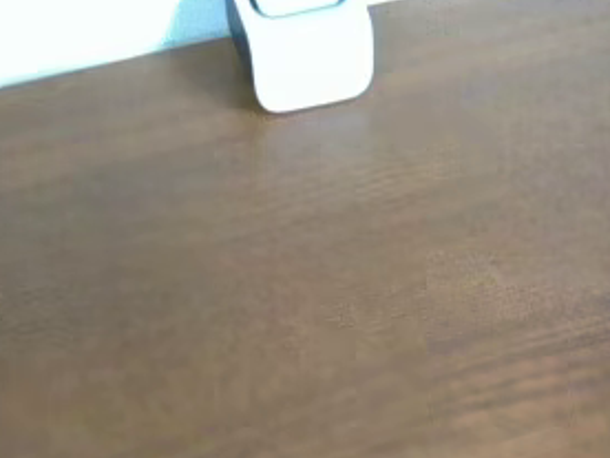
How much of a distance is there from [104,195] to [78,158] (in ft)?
0.17

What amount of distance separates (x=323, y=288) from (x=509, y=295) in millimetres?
100

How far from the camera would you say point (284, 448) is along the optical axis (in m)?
0.33

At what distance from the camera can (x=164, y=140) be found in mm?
514

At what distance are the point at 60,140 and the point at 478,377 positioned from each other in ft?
1.11

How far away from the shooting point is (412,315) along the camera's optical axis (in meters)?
0.39

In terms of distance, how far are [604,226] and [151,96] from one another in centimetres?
33.4

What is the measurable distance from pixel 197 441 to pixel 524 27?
0.45 m

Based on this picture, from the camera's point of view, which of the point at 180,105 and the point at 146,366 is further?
the point at 180,105

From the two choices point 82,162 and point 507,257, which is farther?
point 82,162

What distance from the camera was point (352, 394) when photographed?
1.167 feet

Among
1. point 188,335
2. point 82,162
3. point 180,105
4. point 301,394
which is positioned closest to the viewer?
point 301,394

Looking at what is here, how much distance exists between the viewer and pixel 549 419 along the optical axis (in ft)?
1.14

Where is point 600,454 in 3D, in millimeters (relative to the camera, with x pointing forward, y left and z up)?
(335, -131, -102)

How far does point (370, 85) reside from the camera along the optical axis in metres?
0.56

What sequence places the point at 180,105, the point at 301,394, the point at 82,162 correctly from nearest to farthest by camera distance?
the point at 301,394, the point at 82,162, the point at 180,105

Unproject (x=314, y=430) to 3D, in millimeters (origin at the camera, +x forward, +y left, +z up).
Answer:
(342, -4, -96)

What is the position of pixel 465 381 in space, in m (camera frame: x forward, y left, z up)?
(0.362, -0.077, -0.075)

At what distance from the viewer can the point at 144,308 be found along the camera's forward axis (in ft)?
1.30

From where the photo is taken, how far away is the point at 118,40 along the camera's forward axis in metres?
0.61

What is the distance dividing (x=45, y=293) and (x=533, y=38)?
0.43 metres

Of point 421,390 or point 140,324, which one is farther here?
point 140,324

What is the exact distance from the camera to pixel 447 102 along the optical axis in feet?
1.78
